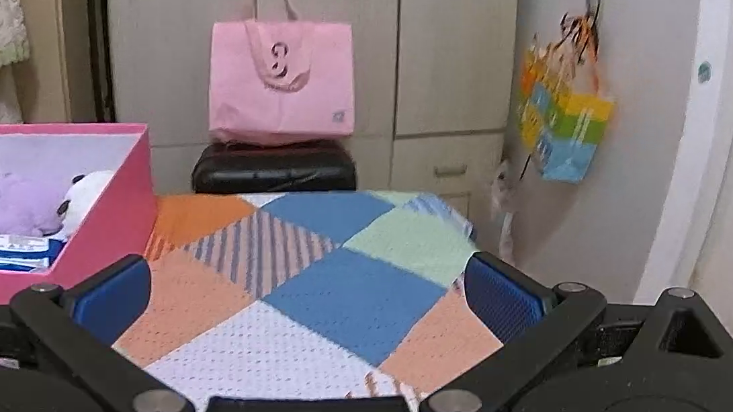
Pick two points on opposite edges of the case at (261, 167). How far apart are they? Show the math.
Actual size ≈ 35.8 cm
Opposite edges: (192, 168), (354, 166)
Apparent size = sqrt((354 - 192)^2 + (168 - 166)^2) = 162 px
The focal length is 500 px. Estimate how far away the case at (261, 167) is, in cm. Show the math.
Distance from the camera = focal length * actual size / apparent size = 500 * 35.8 / 162 = 110.5 cm
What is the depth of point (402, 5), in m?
1.222
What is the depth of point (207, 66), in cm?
119.3
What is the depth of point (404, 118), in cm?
132.2
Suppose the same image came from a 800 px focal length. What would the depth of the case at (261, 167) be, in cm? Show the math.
Distance from the camera = focal length * actual size / apparent size = 800 * 35.8 / 162 = 176.8 cm
